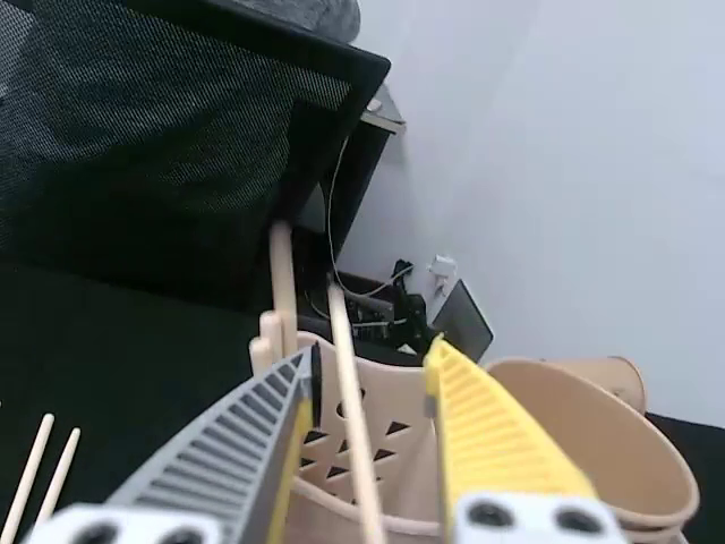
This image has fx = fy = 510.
- Which one is deeper in the image, pixel (509,346) or pixel (315,117)?
- Pixel (509,346).
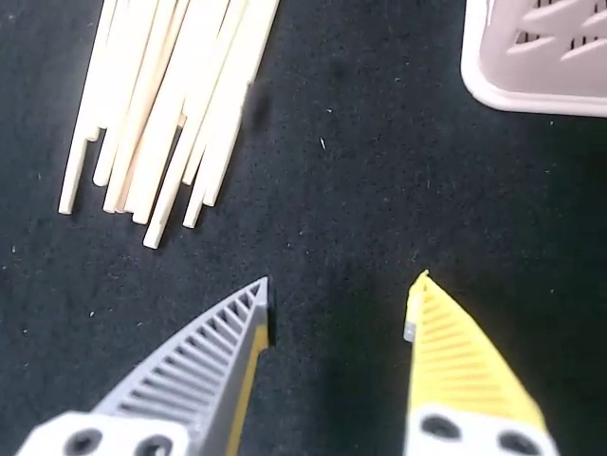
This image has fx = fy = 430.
- Which one is deeper in the image, pixel (118,193) or pixel (316,363)?
- Pixel (118,193).
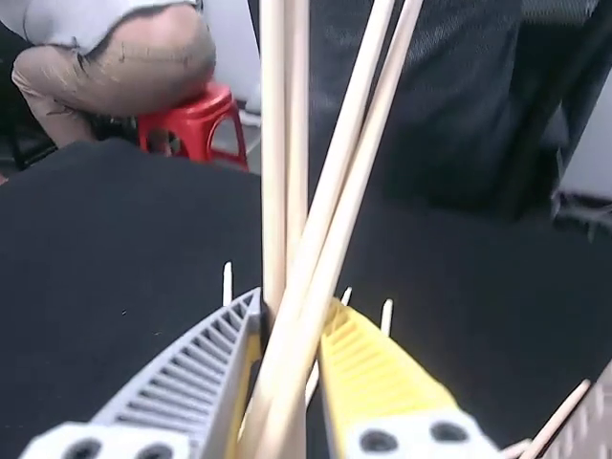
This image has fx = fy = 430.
- Which one is deeper in the image, the red stool at (196,119) or pixel (28,299)?
- The red stool at (196,119).
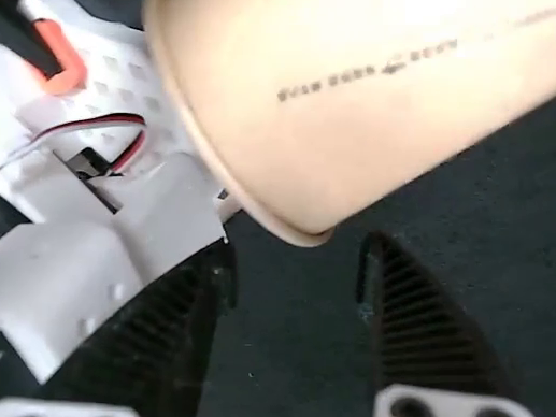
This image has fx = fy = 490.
- Which one is deeper in the image, pixel (257,291) or pixel (511,277)?
- Pixel (257,291).
